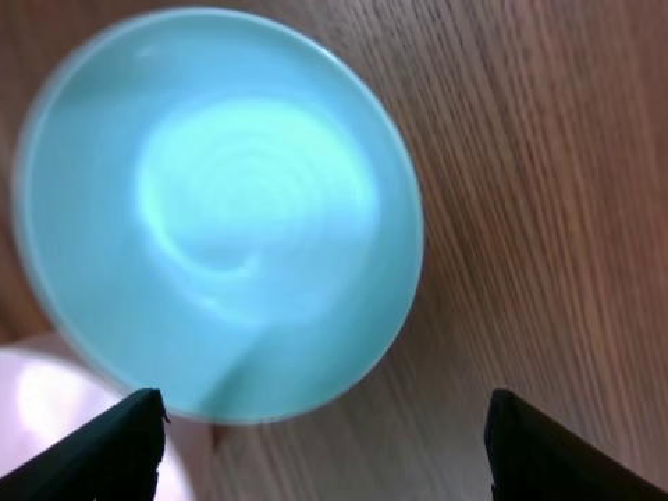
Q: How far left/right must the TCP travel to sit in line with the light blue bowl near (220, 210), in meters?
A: Left: 0.041 meters
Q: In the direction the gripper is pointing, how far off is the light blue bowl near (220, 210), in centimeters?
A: 9.4 centimeters
